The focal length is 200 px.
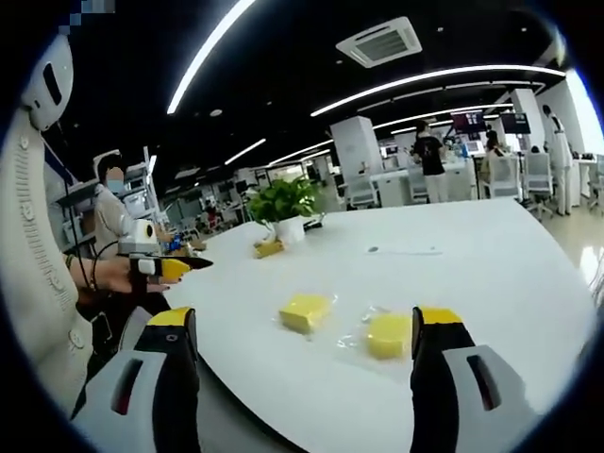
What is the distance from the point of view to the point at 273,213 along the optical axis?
3.074ft

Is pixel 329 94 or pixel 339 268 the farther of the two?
pixel 329 94

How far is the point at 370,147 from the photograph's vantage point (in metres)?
4.943

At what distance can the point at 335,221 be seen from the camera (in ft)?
3.961

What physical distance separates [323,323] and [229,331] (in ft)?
0.764

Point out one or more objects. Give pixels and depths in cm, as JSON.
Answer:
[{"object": "square block", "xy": [304, 311], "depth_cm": 37.8}]

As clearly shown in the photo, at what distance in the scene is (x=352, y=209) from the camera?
3.786m

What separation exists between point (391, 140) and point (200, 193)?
616.9 centimetres

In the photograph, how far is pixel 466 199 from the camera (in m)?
2.286

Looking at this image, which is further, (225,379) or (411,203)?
(411,203)

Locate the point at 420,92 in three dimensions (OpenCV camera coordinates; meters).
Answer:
(3.100, -3.482, 3.746)

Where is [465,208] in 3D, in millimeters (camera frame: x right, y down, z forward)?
(794, -74, 735)

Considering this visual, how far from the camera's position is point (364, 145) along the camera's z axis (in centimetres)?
492.0

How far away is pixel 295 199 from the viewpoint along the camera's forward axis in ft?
3.051

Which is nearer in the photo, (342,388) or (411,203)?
(342,388)

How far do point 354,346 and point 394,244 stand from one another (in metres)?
0.447

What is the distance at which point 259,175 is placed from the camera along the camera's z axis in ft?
18.763

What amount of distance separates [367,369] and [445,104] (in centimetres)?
708.2
